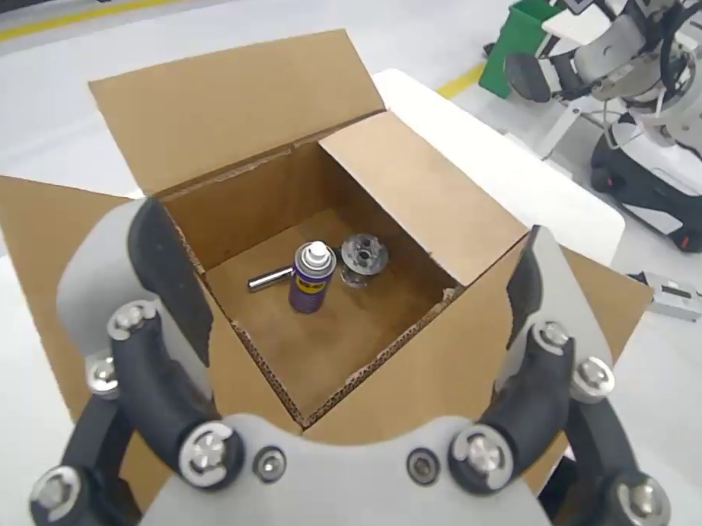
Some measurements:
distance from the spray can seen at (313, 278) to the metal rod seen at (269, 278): 10.6 cm
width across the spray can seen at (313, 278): 4.2 cm
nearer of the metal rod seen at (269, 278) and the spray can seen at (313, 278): the spray can
